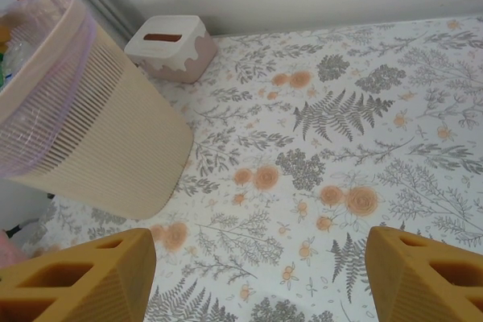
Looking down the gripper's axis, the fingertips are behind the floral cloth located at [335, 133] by 36.1 cm.
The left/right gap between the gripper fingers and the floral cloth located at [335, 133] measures 11.6 cm to the right.
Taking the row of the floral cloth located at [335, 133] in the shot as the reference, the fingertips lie below it.
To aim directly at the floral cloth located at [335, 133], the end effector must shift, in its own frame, down.
